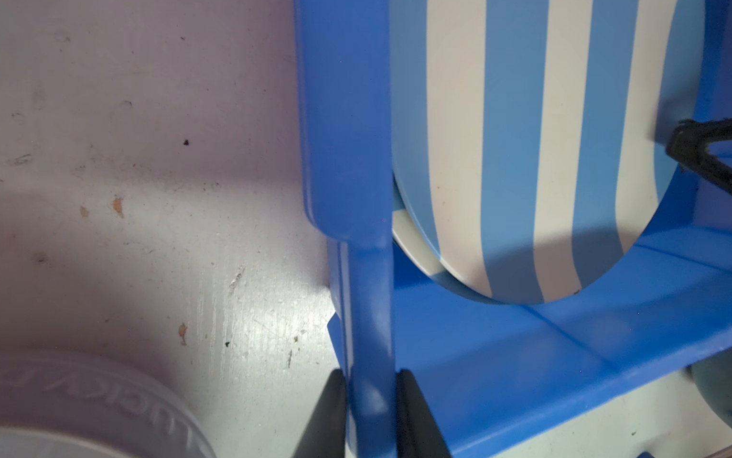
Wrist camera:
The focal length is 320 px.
Of the point at 314,17 and the point at 232,261, which is a longer way from the camera? Reply in plain English. -> The point at 232,261, it's more distant.
What is the distance between the camera and the point at 727,177? Reply in plain English. -> It's roughly 6.3 in from the lens.
Can you tell if the point at 324,380 is more than 10 in away from the camera? -> No.
Find the distance between the point at 267,35 and the camera. Reply in plain English. -> That's 5.7 in.
Need depth of the point at 273,378 from the camera. Reply in plain English. -> I'd estimate 7.3 in.
Give an estimate of the distance between the point at 273,378 and the point at 125,271. Reply in plain English. -> The distance is about 3.6 in.
